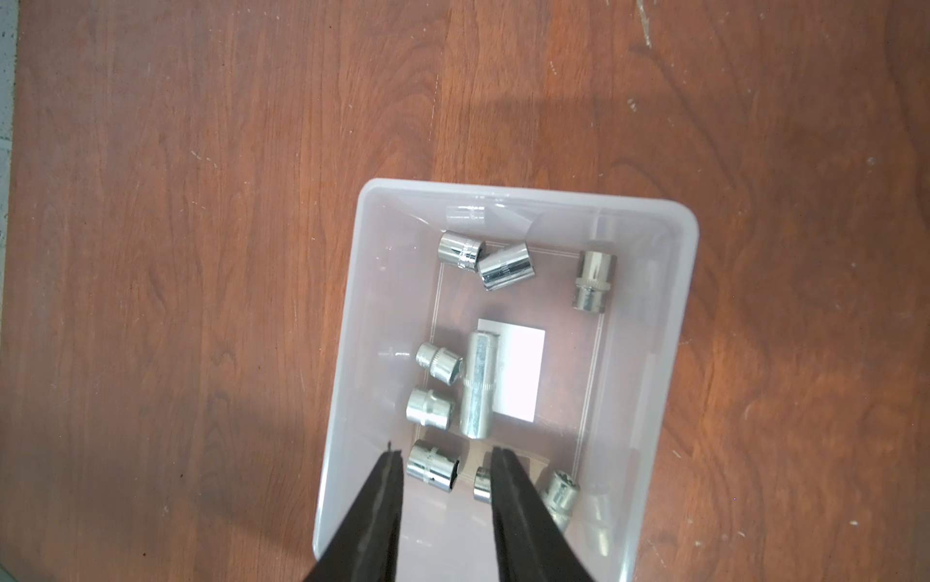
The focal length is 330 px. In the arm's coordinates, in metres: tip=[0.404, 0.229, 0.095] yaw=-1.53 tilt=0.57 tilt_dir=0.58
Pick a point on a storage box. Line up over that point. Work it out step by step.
Storage box: at (414, 299)
Going straight down, the gripper lands at: (502, 389)
Error right in the picture ~ -0.041 m
Error up in the picture ~ 0.045 m
Picture right, in the arm's axes = (cos(yaw), sin(yaw)) = (cos(-1.53), sin(-1.53)) = (0.041, -0.999)
Picture up, in the arm's axes = (-sin(yaw), cos(yaw)) = (0.999, 0.041)
Move = error right * picture right + error up * picture up = -0.041 * (0.041, -0.999) + 0.045 * (0.999, 0.041) = (0.043, 0.043) m
Target = tip + move = (0.404, 0.229) + (0.043, 0.043) = (0.447, 0.272) m
Distance to move = sqrt(0.043**2 + 0.043**2) = 0.061 m
Lined up before the move (within 0.02 m)? 0.061 >= 0.02, so no
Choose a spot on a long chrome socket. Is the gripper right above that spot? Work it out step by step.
Long chrome socket: at (479, 380)
Going straight down, the gripper lands at: (502, 389)
Error right in the picture ~ -0.012 m
Error up in the picture ~ 0.003 m
Picture right, in the arm's axes = (cos(yaw), sin(yaw)) = (cos(-1.53), sin(-1.53)) = (0.041, -0.999)
Picture up, in the arm's axes = (-sin(yaw), cos(yaw)) = (0.999, 0.041)
Move = error right * picture right + error up * picture up = -0.012 * (0.041, -0.999) + 0.003 * (0.999, 0.041) = (0.003, 0.012) m
Target = tip + move = (0.404, 0.229) + (0.003, 0.012) = (0.407, 0.241) m
Distance to move = sqrt(0.003**2 + 0.012**2) = 0.012 m
Lined up (within 0.02 m)? 0.012 < 0.02, so yes
